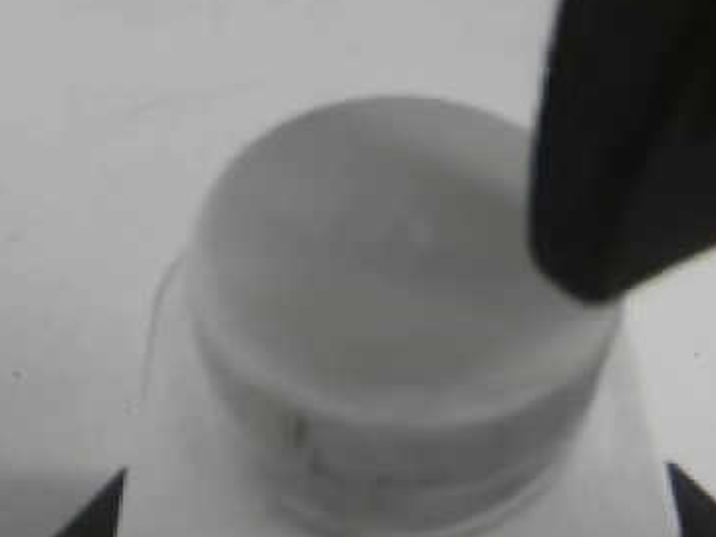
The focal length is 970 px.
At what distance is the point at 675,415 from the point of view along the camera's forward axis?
7.61 inches

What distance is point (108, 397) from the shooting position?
194mm

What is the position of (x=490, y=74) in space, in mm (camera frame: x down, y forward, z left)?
(-50, 251, -34)

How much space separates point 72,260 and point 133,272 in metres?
0.014

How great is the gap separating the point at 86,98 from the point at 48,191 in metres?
0.030

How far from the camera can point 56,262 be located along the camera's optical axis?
0.213 meters

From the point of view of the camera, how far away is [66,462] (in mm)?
185

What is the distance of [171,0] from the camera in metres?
0.264

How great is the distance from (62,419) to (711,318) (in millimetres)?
134

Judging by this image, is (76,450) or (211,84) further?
(211,84)

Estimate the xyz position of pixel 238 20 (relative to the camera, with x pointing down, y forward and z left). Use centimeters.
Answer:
(-6.6, 26.1, 3.2)

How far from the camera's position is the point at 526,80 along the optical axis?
251 mm

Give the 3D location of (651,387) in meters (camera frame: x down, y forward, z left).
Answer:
(0.024, 0.196, -0.059)

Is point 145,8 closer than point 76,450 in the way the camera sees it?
No

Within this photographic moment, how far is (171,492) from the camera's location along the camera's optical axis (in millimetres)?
93

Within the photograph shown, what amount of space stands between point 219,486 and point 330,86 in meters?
0.169

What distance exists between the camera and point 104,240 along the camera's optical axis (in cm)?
21.6

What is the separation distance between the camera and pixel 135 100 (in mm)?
241

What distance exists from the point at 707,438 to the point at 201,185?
12.2 centimetres

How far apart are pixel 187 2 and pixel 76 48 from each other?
0.107 ft
